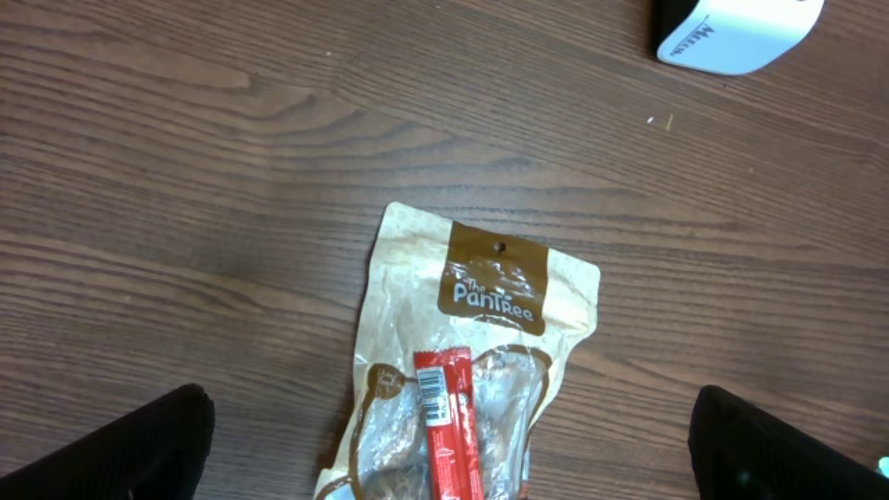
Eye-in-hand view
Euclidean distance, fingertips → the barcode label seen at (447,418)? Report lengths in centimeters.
18
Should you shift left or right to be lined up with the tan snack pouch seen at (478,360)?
right
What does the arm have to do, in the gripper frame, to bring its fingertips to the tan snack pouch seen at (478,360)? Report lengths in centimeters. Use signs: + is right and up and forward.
[2, -11, 14]
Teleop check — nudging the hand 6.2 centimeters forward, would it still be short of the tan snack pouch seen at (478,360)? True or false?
true
